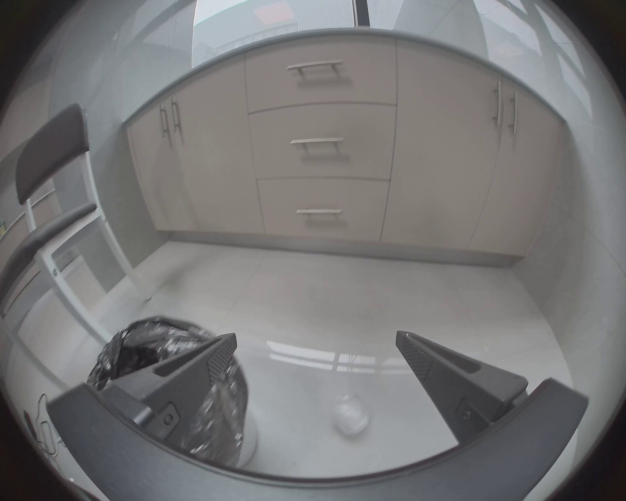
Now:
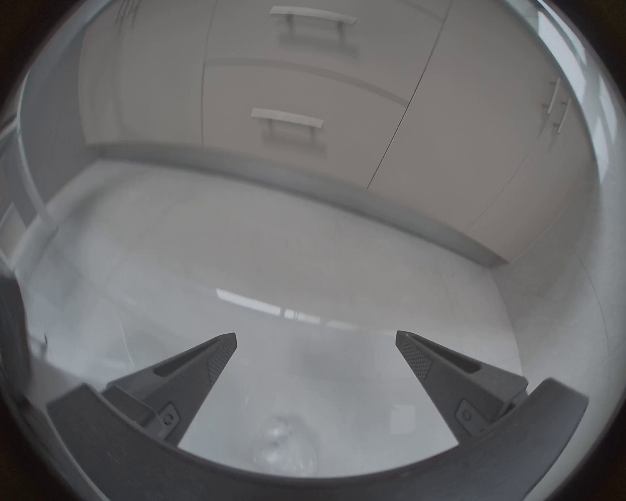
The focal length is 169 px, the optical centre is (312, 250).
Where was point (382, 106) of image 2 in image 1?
[374, 188]
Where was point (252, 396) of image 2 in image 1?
[328, 378]
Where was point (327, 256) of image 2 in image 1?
[363, 293]
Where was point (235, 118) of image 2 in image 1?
[285, 215]
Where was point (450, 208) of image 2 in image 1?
[446, 234]
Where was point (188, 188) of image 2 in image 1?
[259, 262]
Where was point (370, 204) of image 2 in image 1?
[387, 249]
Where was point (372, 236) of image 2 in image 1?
[394, 272]
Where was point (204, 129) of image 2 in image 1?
[265, 223]
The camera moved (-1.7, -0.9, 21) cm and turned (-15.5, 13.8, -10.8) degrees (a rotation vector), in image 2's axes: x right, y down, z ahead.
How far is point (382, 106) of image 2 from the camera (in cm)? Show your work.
Same point in image 1: (374, 188)
Lens distortion: too large to triangulate
Depth ≈ 25.8 cm
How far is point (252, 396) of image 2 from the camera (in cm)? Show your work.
Same point in image 1: (328, 378)
Lens distortion: too large to triangulate
Depth ≈ 17.7 cm
